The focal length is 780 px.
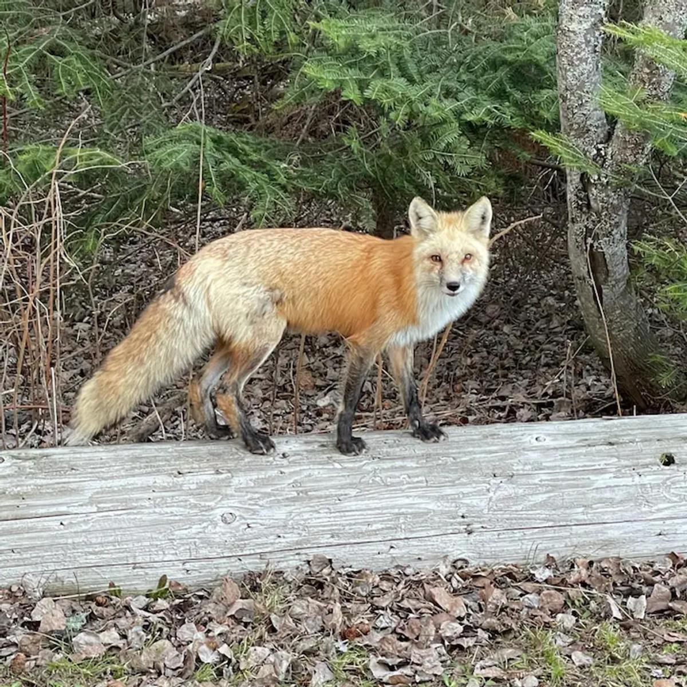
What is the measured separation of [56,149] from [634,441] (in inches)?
149

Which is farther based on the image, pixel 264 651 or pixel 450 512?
pixel 450 512

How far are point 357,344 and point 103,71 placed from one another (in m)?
2.56

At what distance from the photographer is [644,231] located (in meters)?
5.99

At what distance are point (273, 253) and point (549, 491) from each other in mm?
1945

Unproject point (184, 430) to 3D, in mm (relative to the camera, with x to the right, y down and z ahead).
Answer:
(-1002, 547, 4953)

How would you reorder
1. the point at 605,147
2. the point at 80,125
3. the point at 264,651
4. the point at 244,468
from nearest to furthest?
the point at 264,651
the point at 244,468
the point at 605,147
the point at 80,125

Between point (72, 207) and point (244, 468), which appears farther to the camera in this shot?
point (72, 207)

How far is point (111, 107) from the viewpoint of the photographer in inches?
217

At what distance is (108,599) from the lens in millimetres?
3715

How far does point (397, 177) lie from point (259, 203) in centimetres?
104

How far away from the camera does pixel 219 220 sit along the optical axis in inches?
318

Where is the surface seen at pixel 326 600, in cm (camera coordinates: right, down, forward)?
(-8, 122, 373)

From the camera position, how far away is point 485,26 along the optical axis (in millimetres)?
5312

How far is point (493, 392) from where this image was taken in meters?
6.81

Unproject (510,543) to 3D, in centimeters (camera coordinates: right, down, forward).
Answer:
(87, 104, 410)

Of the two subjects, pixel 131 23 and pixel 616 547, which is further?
pixel 131 23

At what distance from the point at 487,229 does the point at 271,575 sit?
2121mm

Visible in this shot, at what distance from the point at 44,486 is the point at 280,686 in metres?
1.53

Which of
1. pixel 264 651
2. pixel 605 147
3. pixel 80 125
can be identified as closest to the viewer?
pixel 264 651

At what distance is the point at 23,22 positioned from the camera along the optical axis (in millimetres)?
5113

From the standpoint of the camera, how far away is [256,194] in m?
4.70

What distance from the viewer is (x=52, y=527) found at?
3.77 metres
